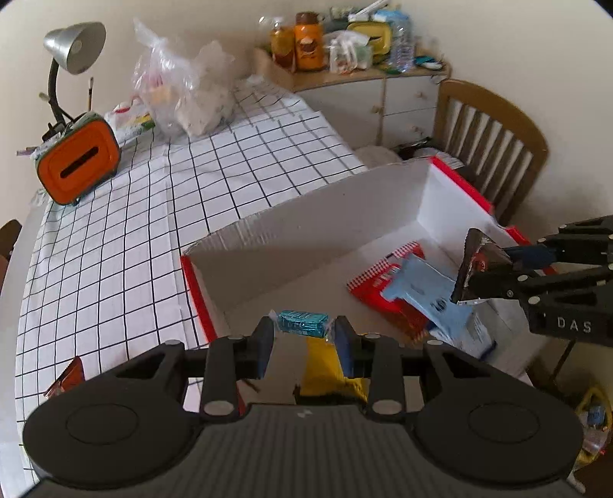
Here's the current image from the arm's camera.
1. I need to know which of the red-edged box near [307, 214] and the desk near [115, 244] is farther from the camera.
desk
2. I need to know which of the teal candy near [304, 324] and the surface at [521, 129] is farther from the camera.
surface at [521, 129]
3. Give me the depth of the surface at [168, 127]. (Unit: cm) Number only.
53.6
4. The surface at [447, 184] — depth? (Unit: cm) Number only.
27.8
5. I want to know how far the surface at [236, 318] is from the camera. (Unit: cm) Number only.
30.1
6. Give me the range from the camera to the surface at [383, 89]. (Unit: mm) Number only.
733
